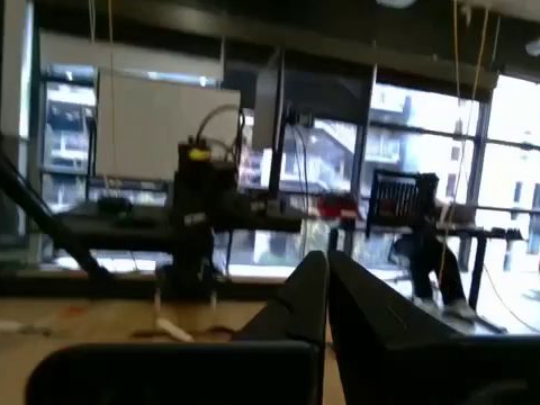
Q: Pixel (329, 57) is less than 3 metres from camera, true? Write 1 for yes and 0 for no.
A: 0
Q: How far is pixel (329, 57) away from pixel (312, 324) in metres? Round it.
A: 3.9 metres
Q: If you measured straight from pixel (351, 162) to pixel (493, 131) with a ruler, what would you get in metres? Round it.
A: 1.8 metres
